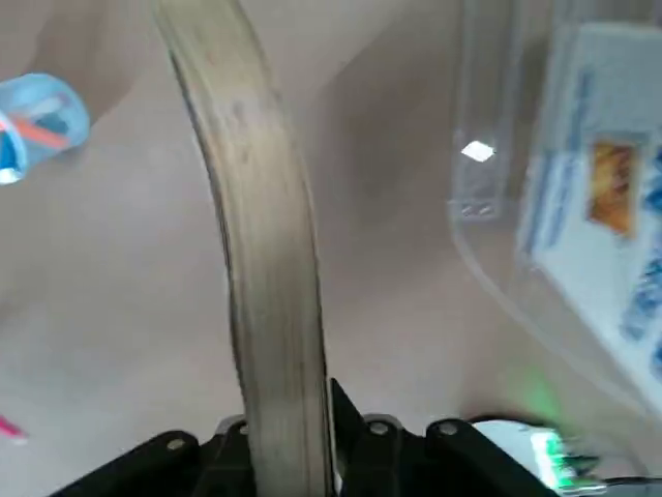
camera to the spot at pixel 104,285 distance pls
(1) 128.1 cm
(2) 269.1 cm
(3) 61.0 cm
(3) 61.0 cm
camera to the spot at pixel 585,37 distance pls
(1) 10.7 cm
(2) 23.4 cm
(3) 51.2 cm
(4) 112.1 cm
(2) 23.4 cm
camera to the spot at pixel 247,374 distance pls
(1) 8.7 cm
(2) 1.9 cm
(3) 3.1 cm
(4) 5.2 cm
(1) 8.7 cm
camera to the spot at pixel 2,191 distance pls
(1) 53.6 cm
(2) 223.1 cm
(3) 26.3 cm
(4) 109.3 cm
(1) 53.6 cm
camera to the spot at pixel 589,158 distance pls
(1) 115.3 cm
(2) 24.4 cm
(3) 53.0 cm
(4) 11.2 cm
(2) 24.4 cm
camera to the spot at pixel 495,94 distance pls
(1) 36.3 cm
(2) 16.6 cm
(1) 36.3 cm
